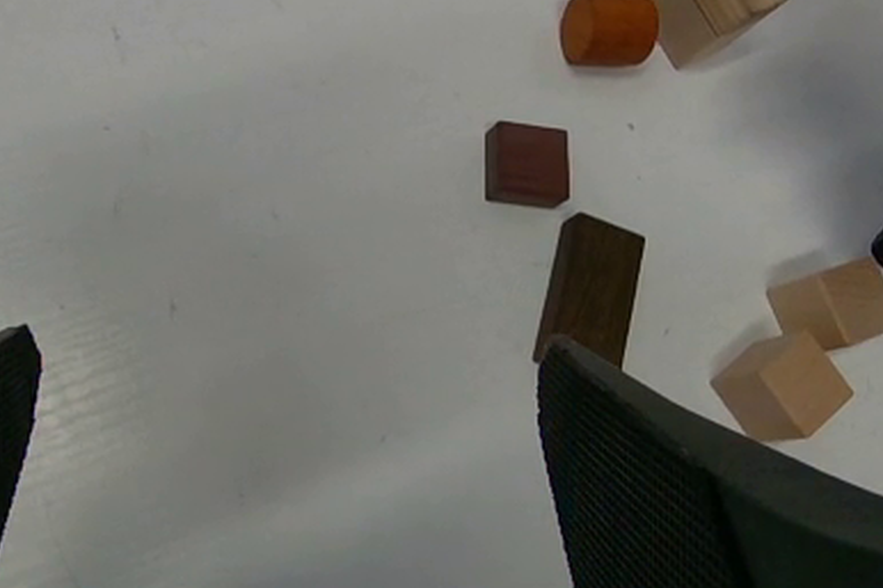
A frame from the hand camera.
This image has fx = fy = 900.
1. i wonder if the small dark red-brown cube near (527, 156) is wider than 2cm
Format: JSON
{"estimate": true}
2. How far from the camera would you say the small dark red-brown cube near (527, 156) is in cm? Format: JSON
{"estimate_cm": 34.7}
